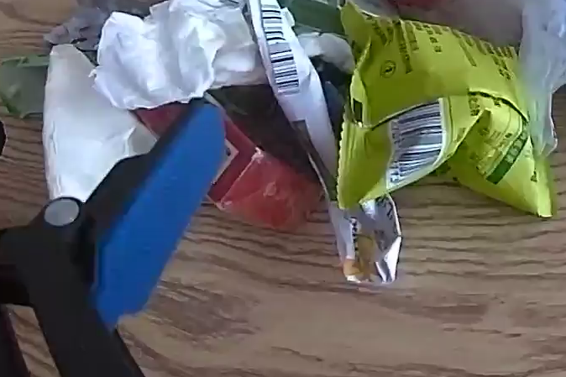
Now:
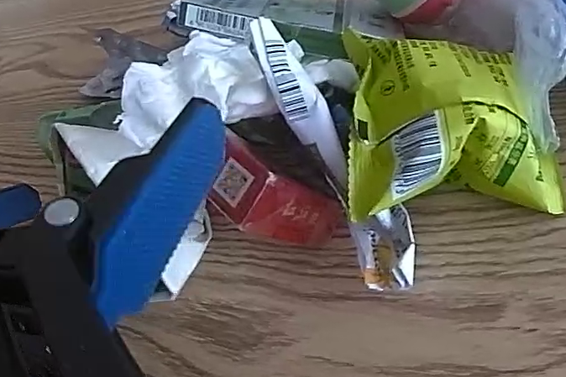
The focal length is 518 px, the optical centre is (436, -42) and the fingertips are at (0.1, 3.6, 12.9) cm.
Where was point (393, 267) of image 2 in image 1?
[376, 259]
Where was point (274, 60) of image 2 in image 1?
[268, 26]
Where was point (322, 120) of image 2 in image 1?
[314, 96]
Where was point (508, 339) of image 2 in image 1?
[490, 343]
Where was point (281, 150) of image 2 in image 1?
[261, 124]
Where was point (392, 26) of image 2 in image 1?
[387, 6]
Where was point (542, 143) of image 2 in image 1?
[539, 143]
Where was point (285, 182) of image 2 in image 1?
[269, 160]
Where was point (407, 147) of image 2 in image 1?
[406, 134]
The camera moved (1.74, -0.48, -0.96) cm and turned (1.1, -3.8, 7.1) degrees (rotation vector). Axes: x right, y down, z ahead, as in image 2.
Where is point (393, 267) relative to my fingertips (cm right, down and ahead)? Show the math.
Match in image 1: (376, 259)
Lens distortion: large, but it mostly cancels out here
Without the rotation = (376, 259) rotated by (-1.1, 3.8, -7.1) degrees = (449, 275)
Shift in x = 449 - 393 = 56 px
Pixels from centre = 449 - 436 = 13 px
Depth = (focal length * move right - pixels from centre * move ahead) / shift = (518 * 1.74 - 13 * (-0.96)) / 56 = (901.32 - (-12.48)) / 56 = 913.8 / 56 = 16.3 cm
Right of the camera ~ -1.5 cm
Down from the camera ~ 11.2 cm
Offset = (right, down, depth) - fingertips = (-1.5, 11.2, 16.3) - (0.1, 3.6, 12.9) = (-1.6, 7.6, 3.4) cm
Between the fingers? no
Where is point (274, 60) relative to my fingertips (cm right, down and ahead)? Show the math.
Match in image 1: (268, 26)
Lens distortion: small
Without the rotation = (268, 26) rotated by (-1.1, 3.8, -7.1) degrees = (315, 53)
Shift in x = 315 - 274 = 41 px
Pixels from centre = 315 - 436 = -121 px
Depth = (focal length * move right - pixels from centre * move ahead) / shift = (518 * 1.74 - (-121) * (-0.96)) / 41 = (901.32 - 116.16) / 41 = 785.16 / 41 = 19.2 cm
Right of the camera ~ -6.3 cm
Down from the camera ~ 3.9 cm
Offset = (right, down, depth) - fingertips = (-6.3, 3.9, 19.2) - (0.1, 3.6, 12.9) = (-6.4, 0.3, 6.3) cm
Between the fingers? no
